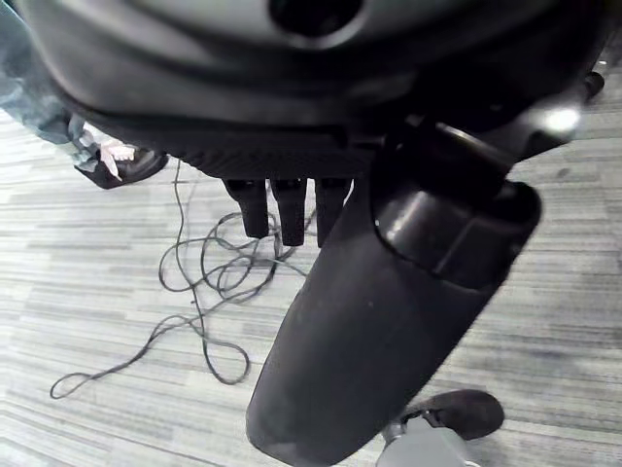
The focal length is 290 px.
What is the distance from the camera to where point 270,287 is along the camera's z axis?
673mm

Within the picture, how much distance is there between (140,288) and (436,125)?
86.6cm

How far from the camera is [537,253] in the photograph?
562 mm

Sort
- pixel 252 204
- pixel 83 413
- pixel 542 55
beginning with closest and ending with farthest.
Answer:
pixel 542 55, pixel 252 204, pixel 83 413

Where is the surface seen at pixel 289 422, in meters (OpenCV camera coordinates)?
(-0.011, 0.053, 0.088)

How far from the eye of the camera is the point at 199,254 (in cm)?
75.2

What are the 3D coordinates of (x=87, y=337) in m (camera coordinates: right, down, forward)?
(-0.592, 0.229, 0.729)

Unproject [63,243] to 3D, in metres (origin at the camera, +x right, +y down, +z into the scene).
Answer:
(-0.778, -0.004, 0.868)

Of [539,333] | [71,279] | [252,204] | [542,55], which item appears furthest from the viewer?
[71,279]

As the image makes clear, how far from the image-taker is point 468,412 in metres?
0.48

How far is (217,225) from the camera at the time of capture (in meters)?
0.78

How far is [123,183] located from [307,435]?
3.463 feet

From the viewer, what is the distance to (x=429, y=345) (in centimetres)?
6.5

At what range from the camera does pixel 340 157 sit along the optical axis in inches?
2.70

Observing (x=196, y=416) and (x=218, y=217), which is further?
(x=218, y=217)

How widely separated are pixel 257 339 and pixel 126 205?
595 mm

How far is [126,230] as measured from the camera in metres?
0.83

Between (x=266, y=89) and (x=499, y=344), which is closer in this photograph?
(x=266, y=89)

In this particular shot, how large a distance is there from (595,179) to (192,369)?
0.93m

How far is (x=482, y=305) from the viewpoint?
6.0 centimetres

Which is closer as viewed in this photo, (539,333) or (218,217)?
(539,333)

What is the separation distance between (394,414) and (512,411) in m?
0.55

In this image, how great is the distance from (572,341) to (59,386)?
109.1 cm
